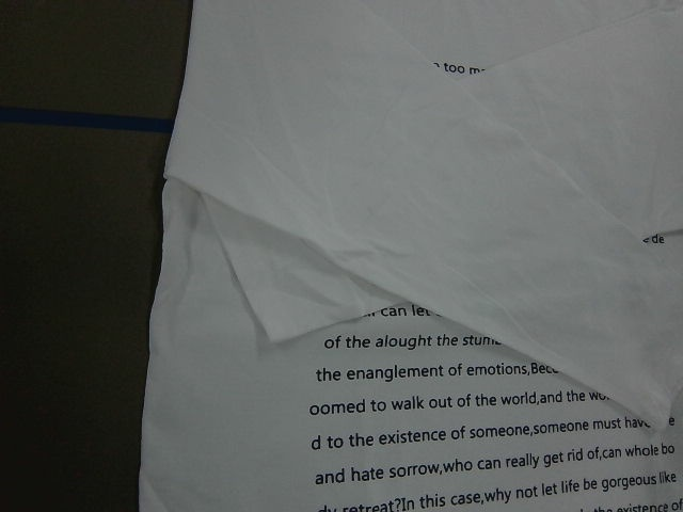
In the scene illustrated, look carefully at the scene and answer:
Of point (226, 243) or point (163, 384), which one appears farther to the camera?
point (226, 243)

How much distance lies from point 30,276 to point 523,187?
0.366 meters

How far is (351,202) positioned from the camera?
1.214 feet

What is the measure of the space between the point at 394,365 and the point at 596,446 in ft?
0.597

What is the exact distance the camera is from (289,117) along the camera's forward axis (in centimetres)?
36.8

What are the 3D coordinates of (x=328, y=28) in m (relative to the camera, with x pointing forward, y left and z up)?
(0.387, 0.011, 0.180)

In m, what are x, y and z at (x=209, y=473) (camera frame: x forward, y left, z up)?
(0.315, 0.084, -0.136)

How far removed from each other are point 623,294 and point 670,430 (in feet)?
0.394

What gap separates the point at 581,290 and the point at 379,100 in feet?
0.745

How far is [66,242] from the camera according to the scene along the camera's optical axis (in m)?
0.315

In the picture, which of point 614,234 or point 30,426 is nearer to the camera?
point 30,426

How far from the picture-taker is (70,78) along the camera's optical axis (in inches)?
13.01

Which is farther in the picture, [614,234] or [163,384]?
[614,234]

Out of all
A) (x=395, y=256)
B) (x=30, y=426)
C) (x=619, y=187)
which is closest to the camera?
(x=30, y=426)

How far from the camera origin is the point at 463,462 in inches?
14.26

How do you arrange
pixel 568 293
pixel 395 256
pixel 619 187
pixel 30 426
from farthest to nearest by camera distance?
pixel 619 187 → pixel 568 293 → pixel 395 256 → pixel 30 426

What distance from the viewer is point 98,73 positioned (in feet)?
1.102

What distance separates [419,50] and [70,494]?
0.401 m

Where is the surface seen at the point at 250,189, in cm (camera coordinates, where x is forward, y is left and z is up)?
(35.1, 6.5, 4.9)

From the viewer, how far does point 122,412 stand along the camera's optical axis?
30.9cm

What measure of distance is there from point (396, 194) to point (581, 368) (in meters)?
0.205

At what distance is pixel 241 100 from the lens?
1.181 ft

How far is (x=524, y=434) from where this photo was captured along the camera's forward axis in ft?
1.242
